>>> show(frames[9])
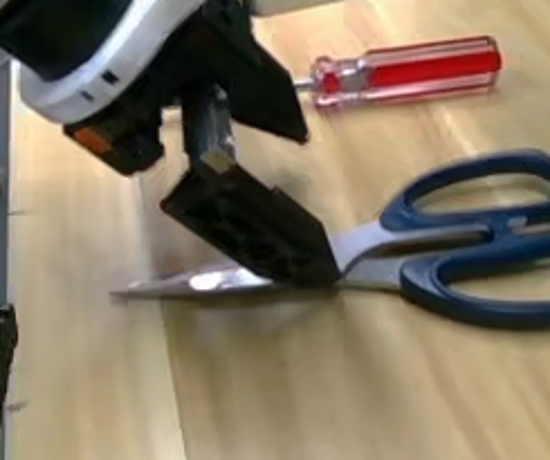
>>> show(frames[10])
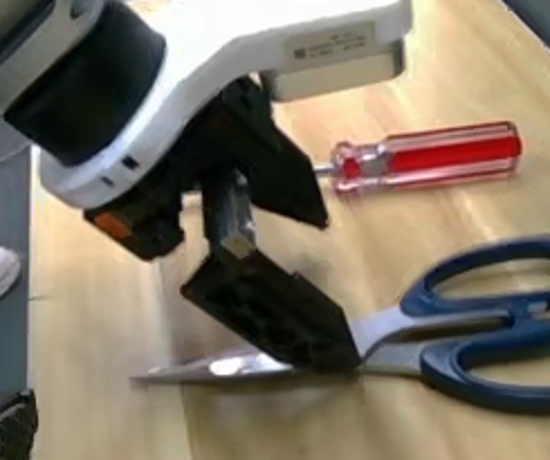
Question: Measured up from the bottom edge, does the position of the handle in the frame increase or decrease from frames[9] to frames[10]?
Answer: decrease

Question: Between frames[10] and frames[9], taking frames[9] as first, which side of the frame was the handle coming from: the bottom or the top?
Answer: the top

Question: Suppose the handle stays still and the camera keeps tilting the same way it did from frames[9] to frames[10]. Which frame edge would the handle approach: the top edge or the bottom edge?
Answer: the bottom edge

